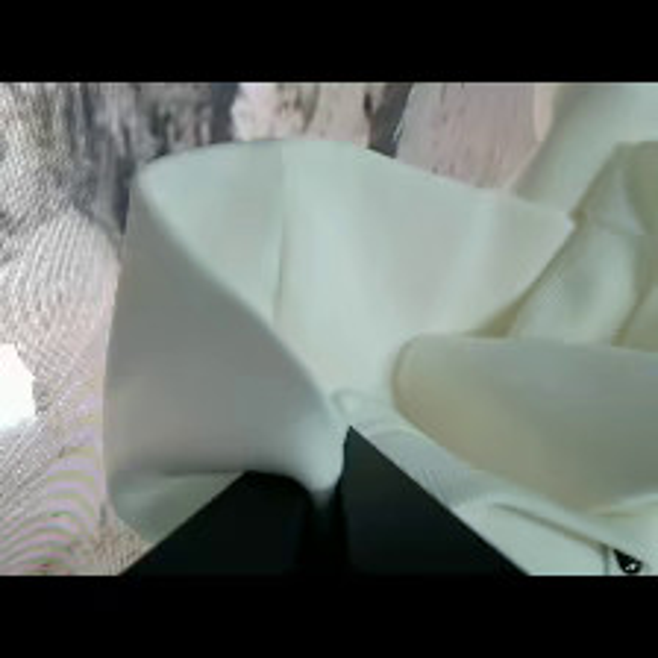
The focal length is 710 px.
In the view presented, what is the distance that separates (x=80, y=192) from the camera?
0.523ft

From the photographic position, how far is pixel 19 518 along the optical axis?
19.8cm

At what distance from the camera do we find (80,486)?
20.5 centimetres

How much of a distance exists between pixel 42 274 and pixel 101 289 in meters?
0.015

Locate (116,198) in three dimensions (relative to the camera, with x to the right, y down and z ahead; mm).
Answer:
(-45, -33, 165)

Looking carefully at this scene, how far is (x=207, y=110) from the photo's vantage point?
16.8 centimetres

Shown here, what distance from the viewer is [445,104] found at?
0.707 feet

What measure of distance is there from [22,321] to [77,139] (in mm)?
46

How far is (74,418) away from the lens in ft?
0.628

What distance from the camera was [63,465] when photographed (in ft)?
0.649

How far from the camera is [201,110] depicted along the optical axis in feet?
0.550

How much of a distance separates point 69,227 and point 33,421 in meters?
0.055

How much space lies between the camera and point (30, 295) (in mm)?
165

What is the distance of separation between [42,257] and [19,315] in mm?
16

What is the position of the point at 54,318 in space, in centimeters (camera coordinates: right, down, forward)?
(-6.2, -0.5, 17.2)

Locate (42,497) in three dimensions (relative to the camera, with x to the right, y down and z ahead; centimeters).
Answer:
(-7.5, 4.5, 20.0)

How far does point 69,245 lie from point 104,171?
0.063 ft
